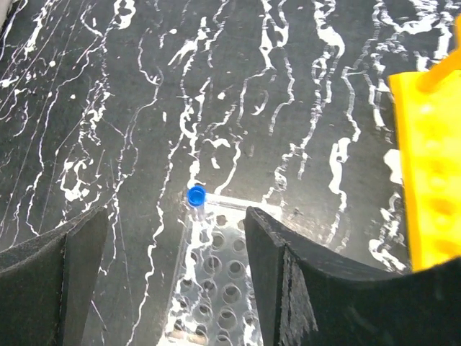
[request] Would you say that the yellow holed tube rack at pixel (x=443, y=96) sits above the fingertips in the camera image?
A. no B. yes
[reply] B.
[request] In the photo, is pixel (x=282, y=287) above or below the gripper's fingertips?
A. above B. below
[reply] B.
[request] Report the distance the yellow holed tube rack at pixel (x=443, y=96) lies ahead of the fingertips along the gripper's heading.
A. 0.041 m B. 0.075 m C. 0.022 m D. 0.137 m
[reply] D.
